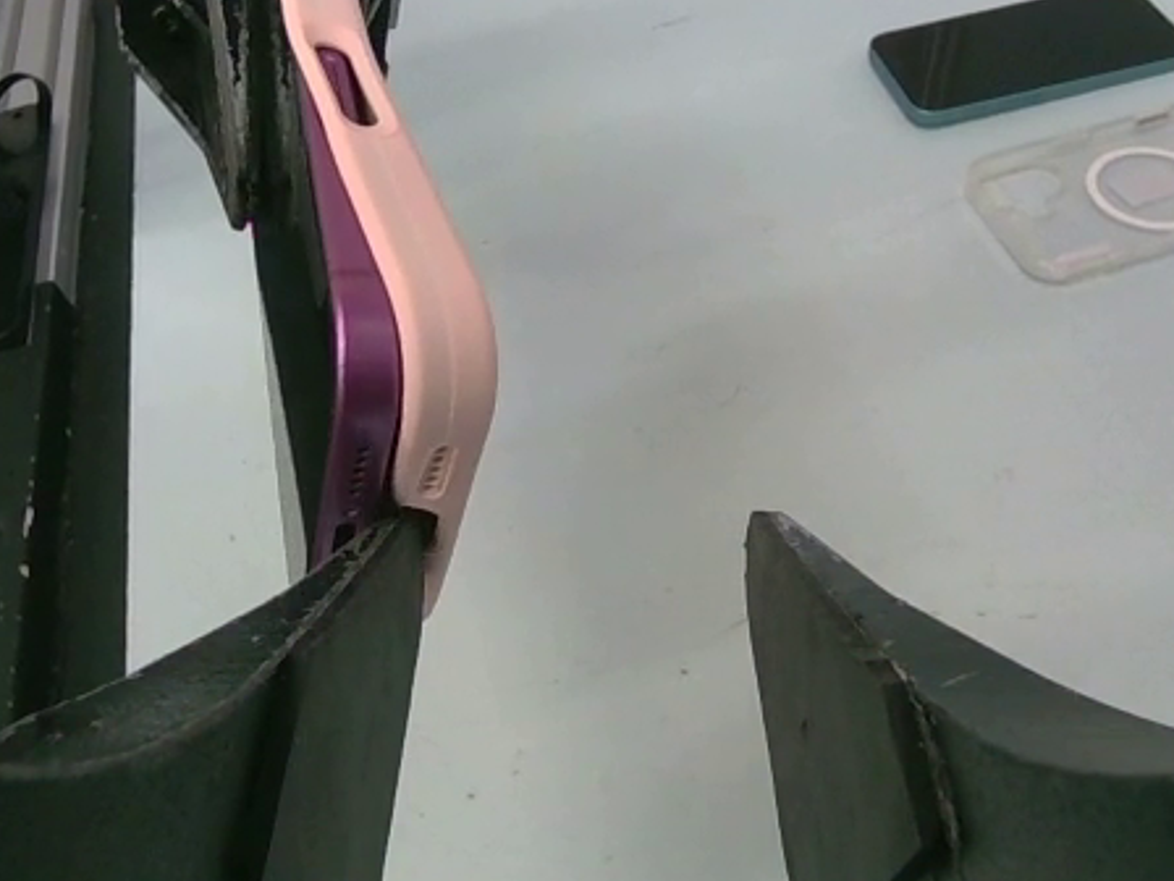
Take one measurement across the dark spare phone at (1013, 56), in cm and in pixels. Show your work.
Physical size ≈ 15.2 cm
Opposite edges: (884, 85), (1173, 22)
Apparent size = √((1173 - 884)² + (85 - 22)²) = 296 px
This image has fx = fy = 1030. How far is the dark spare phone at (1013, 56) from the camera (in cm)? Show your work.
Distance = focal length × physical size / apparent size = 1030 × 15.2 / 296 = 52.9 cm
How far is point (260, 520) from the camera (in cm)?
41.1
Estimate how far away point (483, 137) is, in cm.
54.2
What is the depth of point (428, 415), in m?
0.12
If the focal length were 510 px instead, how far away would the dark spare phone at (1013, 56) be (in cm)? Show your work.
Distance = focal length × physical size / apparent size = 510 × 15.2 / 296 = 26.2 cm
